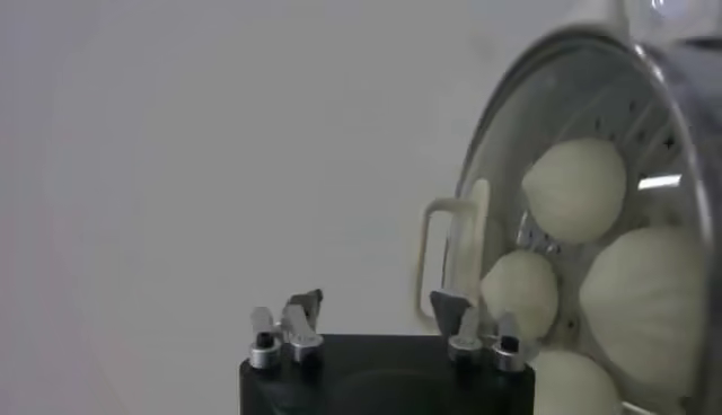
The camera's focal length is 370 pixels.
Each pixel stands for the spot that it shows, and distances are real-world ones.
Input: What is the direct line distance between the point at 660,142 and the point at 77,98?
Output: 0.731 m.
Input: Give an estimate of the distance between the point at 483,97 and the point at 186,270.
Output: 0.534 m.
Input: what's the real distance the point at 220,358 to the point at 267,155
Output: 0.311 m.
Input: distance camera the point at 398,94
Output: 0.588 m.
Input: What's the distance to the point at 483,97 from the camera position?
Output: 0.591 m.
